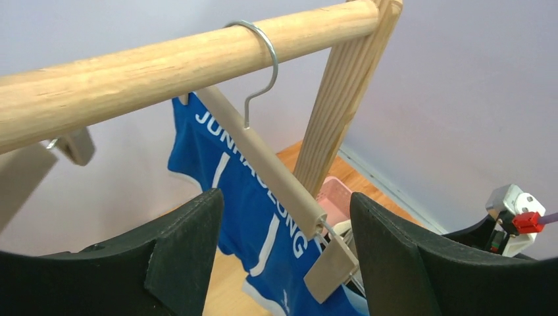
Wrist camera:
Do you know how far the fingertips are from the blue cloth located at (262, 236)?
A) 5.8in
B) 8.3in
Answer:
A)
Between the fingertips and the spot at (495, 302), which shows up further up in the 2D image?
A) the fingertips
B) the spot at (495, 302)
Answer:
A)
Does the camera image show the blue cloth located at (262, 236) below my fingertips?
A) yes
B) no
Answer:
A)
